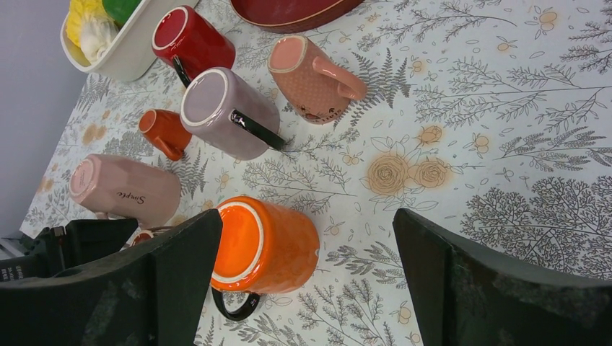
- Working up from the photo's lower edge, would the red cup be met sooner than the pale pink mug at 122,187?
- no
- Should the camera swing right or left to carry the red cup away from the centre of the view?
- right
